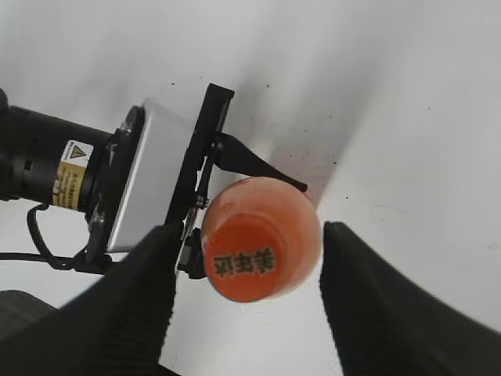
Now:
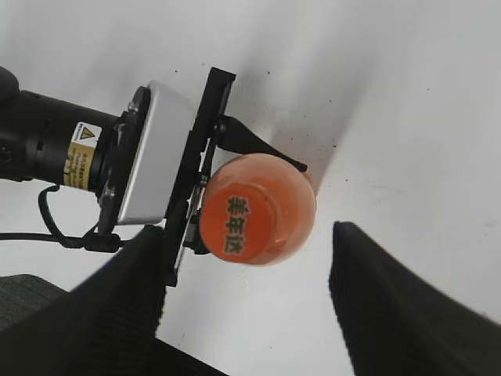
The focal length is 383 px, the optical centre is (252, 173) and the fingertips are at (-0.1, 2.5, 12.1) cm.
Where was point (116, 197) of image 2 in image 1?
[105, 224]
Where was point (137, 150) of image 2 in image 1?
[129, 173]
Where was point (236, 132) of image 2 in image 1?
[234, 151]
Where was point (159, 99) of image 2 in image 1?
[154, 119]
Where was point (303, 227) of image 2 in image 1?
[310, 256]
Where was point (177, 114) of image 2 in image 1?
[172, 136]
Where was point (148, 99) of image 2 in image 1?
[142, 120]
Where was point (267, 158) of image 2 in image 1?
[270, 184]
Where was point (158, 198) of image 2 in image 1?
[154, 217]
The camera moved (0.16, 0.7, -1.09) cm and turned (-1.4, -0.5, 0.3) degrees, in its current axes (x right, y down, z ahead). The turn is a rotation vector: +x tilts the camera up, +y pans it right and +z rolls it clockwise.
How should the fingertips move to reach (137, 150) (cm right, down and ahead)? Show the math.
Same point in image 1: (129, 173)
Lens distortion: small
With the camera's turn undone = (129, 173) rotated by (1.4, 0.5, -0.3) degrees = (133, 164)
Disparity in y = 164 - 150 = 14 px
Pixels from centre = 164 - 173 = -9 px
Depth = (focal length · move down - pixels from centre · move ahead) / disparity = (383 · 0.7 - (-9) · (-1.09)) / 14 = (268.1 - 9.81) / 14 = 258.29 / 14 = 18.4 cm
Right of the camera = (x - centre x) · depth / focal length = (137 - 252) · 18.4 / 383 = -5.5 cm
Down from the camera = (y - centre y) · depth / focal length = (150 - 173) · 18.4 / 383 = -1.1 cm
From the fingertips = (right, down, depth) - fingertips = (-5.5, -1.1, 18.4) - (-0.1, 2.5, 12.1) = (-5.4, -3.6, 6.3) cm
Is that point where the fingertips would close? no
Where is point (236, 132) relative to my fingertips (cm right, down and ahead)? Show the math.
Same point in image 1: (234, 151)
Lens distortion: small, but the parallax is too slight for a reliable depth
Depth ≈ 26.9 cm
Right of the camera = (x - centre x) · depth / focal length = (236 - 252) · 26.9 / 383 = -1.1 cm
Down from the camera = (y - centre y) · depth / focal length = (132 - 173) · 26.9 / 383 = -2.9 cm
From the fingertips = (right, down, depth) - fingertips = (-1.1, -2.9, 26.9) - (-0.1, 2.5, 12.1) = (-1.0, -5.4, 14.8) cm
Is that point where the fingertips would close? no
